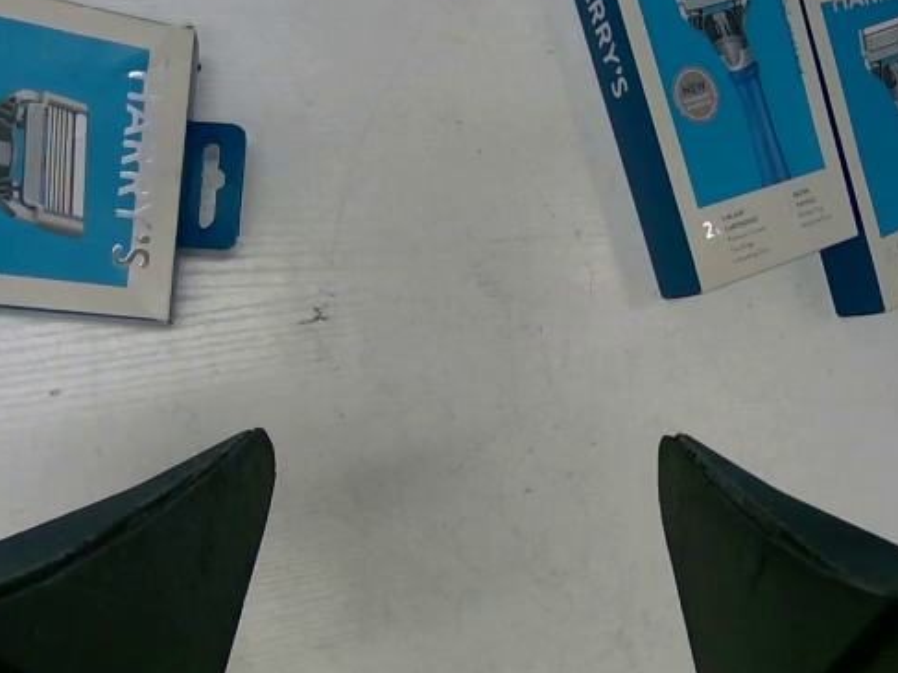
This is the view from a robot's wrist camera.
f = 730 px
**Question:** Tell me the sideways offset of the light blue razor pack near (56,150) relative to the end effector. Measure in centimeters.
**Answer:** left 15.3 cm

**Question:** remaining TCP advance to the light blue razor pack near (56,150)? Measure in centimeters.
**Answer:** 13.7 cm

